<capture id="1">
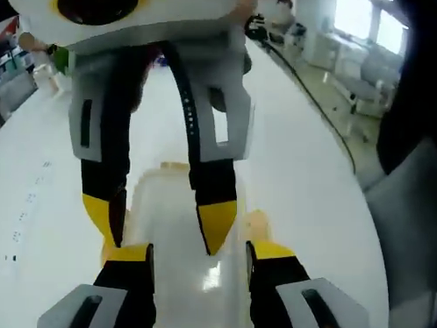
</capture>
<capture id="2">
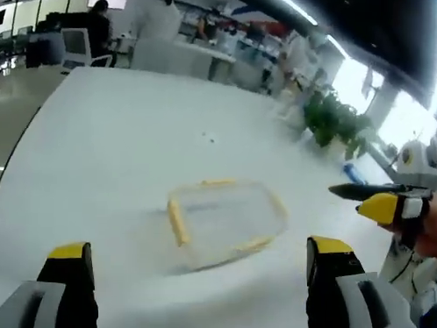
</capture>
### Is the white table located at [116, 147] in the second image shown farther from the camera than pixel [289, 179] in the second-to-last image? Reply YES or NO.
YES.

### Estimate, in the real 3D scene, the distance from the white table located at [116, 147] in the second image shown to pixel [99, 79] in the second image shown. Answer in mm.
465 mm.

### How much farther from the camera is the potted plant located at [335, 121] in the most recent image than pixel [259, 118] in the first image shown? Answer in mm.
274 mm.

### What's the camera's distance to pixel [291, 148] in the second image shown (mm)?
679 mm.

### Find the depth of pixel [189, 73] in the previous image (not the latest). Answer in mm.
78 mm.

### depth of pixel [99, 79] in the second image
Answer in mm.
583 mm.

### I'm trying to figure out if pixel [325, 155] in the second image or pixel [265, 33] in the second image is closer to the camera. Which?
Pixel [325, 155] in the second image.

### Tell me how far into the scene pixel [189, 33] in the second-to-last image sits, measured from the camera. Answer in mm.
62 mm.

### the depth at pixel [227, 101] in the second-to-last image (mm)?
84 mm.

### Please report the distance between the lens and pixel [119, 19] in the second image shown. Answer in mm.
2374 mm.

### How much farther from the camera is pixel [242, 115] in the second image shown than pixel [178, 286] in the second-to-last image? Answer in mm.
583 mm.

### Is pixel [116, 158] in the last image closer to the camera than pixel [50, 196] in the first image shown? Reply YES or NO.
NO.

